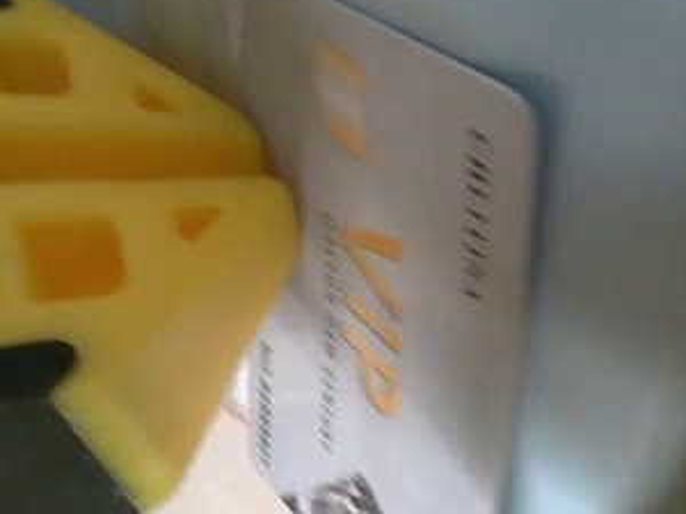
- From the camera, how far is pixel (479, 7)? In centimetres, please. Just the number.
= 7.8
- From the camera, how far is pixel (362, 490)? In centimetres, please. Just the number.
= 12.8
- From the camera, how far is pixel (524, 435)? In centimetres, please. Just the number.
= 9.7
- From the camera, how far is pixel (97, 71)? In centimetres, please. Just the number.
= 10.9
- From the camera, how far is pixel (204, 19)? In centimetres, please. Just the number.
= 11.3
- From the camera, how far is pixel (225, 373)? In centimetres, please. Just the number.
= 10.9
